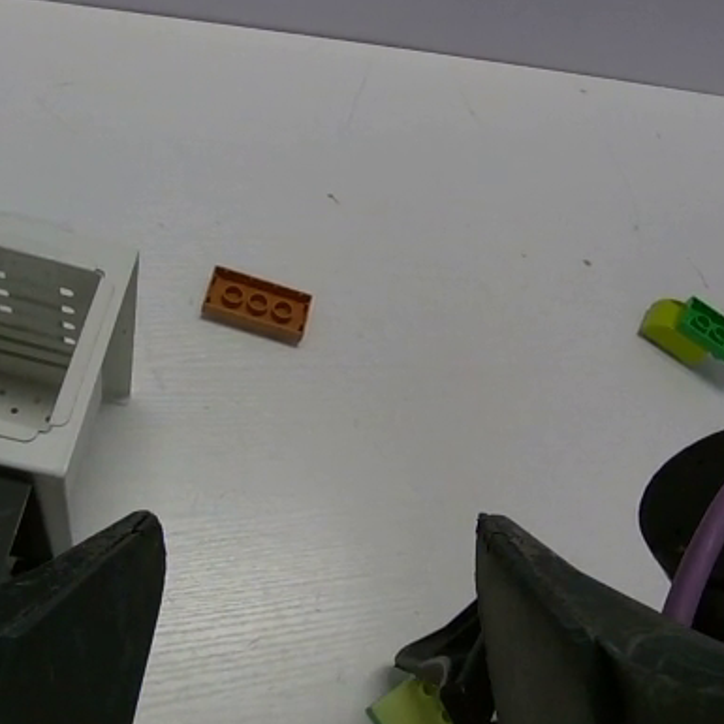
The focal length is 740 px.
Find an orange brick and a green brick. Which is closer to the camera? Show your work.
Orange brick: pixel (251, 303), depth ≈ 45.7 cm
Green brick: pixel (702, 322), depth ≈ 54.2 cm
Depths: 45.7 < 54.2
Closer to the camera: orange brick
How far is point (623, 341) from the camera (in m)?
0.551
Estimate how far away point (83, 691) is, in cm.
10.6
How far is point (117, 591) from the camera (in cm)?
12.1
